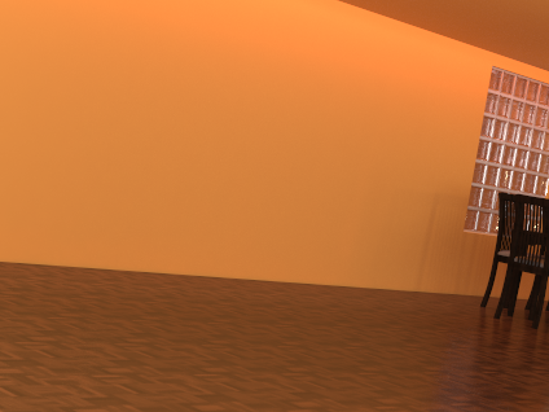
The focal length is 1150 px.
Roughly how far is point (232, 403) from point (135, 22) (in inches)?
125

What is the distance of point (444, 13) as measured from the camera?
6455 millimetres

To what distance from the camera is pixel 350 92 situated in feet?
24.5

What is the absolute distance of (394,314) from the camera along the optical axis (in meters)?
6.59

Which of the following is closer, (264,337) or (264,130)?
(264,337)

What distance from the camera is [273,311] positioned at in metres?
5.73

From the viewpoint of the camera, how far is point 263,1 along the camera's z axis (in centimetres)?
678

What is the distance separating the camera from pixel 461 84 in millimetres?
8324

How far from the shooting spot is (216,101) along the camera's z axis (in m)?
6.63

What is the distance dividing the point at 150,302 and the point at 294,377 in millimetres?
1383

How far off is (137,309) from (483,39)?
3.31m

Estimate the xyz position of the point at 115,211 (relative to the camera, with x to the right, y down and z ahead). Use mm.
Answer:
(-864, 31, 6217)

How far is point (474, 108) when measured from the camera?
849cm

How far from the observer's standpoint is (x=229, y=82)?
6.68 metres

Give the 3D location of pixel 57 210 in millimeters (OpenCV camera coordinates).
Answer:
(-1131, 24, 5936)

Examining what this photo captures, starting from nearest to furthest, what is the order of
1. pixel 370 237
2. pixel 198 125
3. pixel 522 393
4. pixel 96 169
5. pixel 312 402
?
pixel 312 402 → pixel 522 393 → pixel 96 169 → pixel 198 125 → pixel 370 237

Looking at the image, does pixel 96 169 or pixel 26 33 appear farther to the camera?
pixel 96 169

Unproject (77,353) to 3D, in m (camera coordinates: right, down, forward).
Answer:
(-0.65, 0.48, 3.75)

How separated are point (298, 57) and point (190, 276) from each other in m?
1.53

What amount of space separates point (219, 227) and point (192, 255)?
26 cm

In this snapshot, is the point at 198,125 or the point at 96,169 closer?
the point at 96,169

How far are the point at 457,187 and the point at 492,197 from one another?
0.50 metres

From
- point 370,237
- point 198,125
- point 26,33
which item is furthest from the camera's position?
point 370,237
